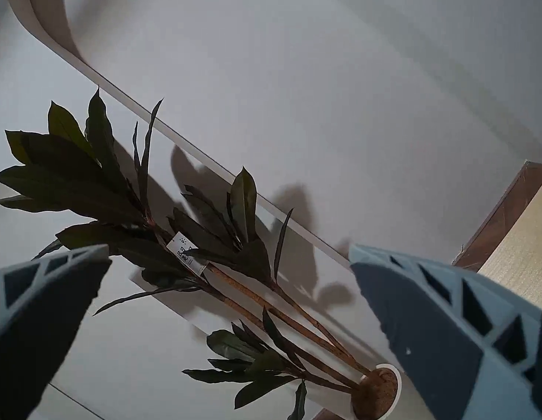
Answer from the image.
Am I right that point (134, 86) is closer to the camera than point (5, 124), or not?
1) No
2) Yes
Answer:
1)
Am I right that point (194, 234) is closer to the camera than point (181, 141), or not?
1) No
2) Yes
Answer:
2)
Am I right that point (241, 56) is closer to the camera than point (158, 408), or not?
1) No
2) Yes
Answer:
2)
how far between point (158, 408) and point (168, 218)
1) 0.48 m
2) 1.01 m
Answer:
2)
